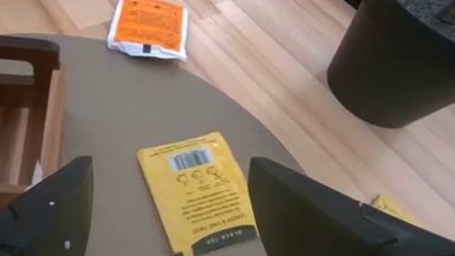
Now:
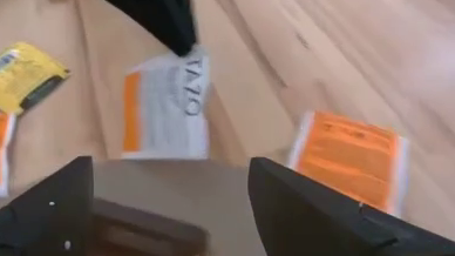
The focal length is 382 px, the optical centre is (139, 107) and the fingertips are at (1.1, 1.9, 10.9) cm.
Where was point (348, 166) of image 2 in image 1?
[152, 25]
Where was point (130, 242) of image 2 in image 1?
out of view
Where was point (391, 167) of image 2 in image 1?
[179, 25]
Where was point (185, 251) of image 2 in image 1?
[45, 67]
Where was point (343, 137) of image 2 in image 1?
[146, 9]
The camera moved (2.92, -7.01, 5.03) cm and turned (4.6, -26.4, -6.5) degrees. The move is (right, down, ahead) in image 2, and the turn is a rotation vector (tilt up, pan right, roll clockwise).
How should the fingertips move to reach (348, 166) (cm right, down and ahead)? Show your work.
Match in image 1: (152, 25)
Lens distortion: small
With the camera's turn undone = (152, 25) rotated by (-4.6, 26.4, 6.5) degrees = (352, 61)
Disparity in y = 61 - 166 = -105 px
Pixels from centre = 61 - 107 = -46 px
Depth = (focal length * move down - pixels from centre * move ahead) / disparity = (382 * (-7.01) - (-46) * 5.03) / (-105) = (-2677.82 - (-231.38)) / (-105) = -2446.44 / (-105) = 23.3 cm
Right of the camera ~ 12.9 cm
Down from the camera ~ 3.6 cm
Offset = (right, down, depth) - fingertips = (12.9, 3.6, 23.3) - (1.1, 1.9, 10.9) = (11.8, 1.7, 12.4) cm
Is that point where the fingertips would close? no
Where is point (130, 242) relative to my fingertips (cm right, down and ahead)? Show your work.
Match in image 1: out of view, so can't triangulate
Estimated depth ~ 19.4 cm
Right of the camera = (x - centre x) * depth / focal length = (130 - 139) * 19.4 / 382 = -0.5 cm
Down from the camera = (y - centre y) * depth / focal length = (242 - 107) * 19.4 / 382 = 6.9 cm
Offset = (right, down, depth) - fingertips = (-0.5, 6.9, 19.4) - (1.1, 1.9, 10.9) = (-1.6, 5.0, 8.5) cm
Is that point where the fingertips would close? no
